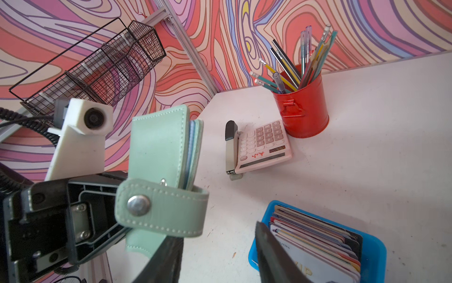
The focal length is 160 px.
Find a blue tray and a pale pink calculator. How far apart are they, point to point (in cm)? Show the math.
Blue tray: pixel (372, 255), depth ≈ 16.5 cm
Pale pink calculator: pixel (264, 147), depth ≈ 35.8 cm
Difference across the image ≈ 11.2 cm
Depth difference = 35.8 - 16.5 = 19.3 cm
Distance = sqrt(difference across the image^2 + depth difference^2) = sqrt(11.2^2 + 19.3^2) = 22.3 cm
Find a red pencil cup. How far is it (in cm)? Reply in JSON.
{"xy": [302, 105], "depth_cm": 29.8}
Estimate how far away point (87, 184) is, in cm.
13.3
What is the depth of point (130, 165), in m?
0.134
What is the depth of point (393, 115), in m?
0.280
